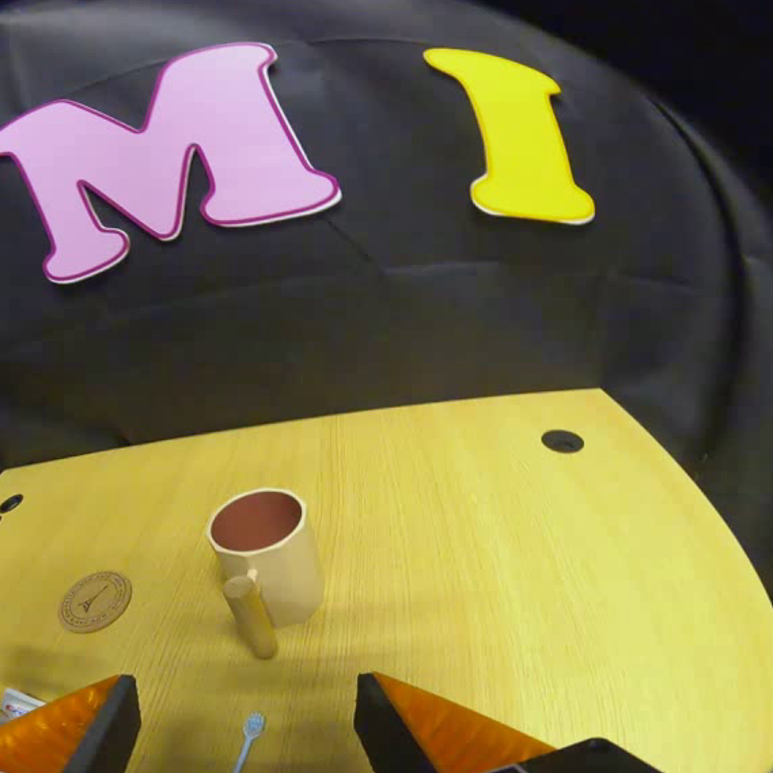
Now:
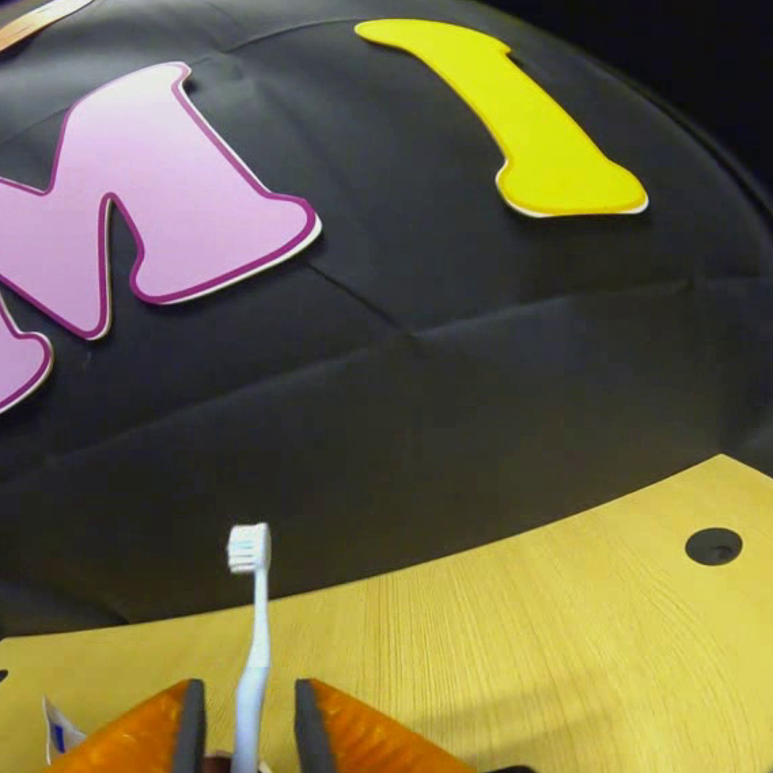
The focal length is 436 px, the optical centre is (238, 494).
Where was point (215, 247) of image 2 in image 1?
[267, 196]
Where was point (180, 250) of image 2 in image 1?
[241, 193]
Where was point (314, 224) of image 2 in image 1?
[336, 194]
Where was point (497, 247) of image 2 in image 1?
[457, 227]
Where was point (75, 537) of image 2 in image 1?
[110, 376]
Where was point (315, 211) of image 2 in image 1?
[339, 185]
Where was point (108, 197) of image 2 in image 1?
[192, 146]
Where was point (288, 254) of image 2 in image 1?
[315, 210]
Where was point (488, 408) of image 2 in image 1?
[419, 322]
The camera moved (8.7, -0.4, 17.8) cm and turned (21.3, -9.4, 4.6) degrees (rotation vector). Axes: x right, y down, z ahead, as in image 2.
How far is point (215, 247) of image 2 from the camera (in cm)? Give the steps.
Same point in image 1: (267, 196)
Lens distortion: too large to triangulate
Depth by eye ≈ 26.3 cm
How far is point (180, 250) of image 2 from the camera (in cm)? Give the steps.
Same point in image 1: (241, 193)
Lens distortion: too large to triangulate
Depth by eye ≈ 26.7 cm
